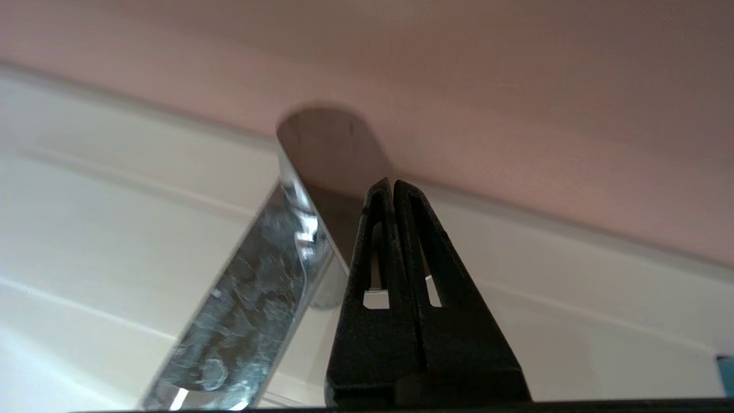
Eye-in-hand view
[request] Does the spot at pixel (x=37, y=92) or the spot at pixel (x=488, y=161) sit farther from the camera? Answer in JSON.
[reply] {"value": "spot at pixel (x=37, y=92)"}
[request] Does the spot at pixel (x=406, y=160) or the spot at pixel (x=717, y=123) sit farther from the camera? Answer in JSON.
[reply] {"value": "spot at pixel (x=406, y=160)"}
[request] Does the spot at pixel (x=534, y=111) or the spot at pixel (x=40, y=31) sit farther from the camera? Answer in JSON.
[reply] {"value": "spot at pixel (x=40, y=31)"}
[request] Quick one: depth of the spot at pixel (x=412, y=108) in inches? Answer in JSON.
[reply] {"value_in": 8.3}
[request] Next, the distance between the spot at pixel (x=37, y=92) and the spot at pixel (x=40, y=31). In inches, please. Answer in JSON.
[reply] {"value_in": 2.1}
